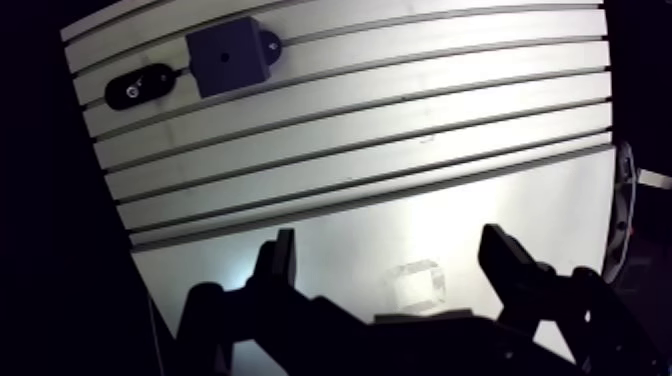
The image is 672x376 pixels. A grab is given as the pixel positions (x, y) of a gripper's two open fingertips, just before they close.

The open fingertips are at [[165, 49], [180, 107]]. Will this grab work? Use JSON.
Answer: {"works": false, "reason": "slips"}

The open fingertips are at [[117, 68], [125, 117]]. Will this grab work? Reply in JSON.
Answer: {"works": true}

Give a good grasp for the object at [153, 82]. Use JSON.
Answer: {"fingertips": [[124, 62], [133, 118]]}

